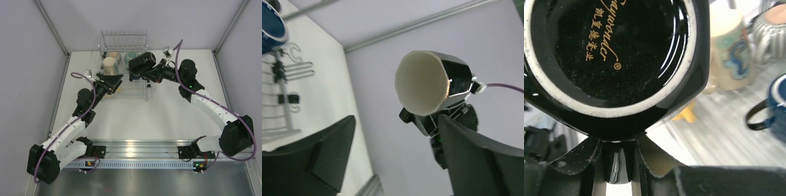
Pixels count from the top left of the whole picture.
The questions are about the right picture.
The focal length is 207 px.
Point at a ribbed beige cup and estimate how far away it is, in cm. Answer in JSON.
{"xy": [774, 27], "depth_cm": 37.4}
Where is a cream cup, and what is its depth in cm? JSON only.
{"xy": [730, 53], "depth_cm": 36.3}
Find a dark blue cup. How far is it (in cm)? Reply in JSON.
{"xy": [782, 107], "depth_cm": 27.6}
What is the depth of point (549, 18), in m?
0.08
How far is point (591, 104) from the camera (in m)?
0.08
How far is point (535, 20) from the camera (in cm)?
8.2
